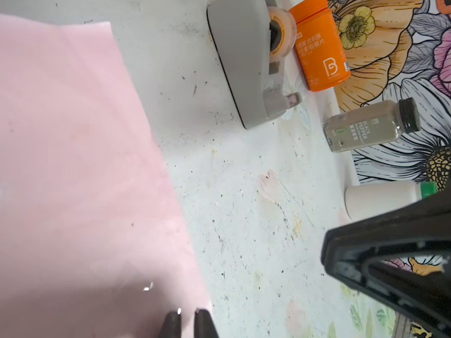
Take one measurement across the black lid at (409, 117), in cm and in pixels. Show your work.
Physical size: about 4.0 cm
Endpoints: (406, 98), (412, 131)
Size in pixels = sqrt((412 - 406)^2 + (131 - 98)^2) = 34 px
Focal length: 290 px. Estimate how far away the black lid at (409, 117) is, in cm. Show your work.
Depth = focal length * physical size / size in pixels = 290 * 4.0 / 34 = 34.1 cm
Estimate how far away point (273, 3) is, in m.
0.267
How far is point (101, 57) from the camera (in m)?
0.103
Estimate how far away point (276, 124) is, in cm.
33.2
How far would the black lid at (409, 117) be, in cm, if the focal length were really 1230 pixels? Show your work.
Depth = focal length * physical size / size in pixels = 1230 * 4.0 / 34 = 144.7 cm
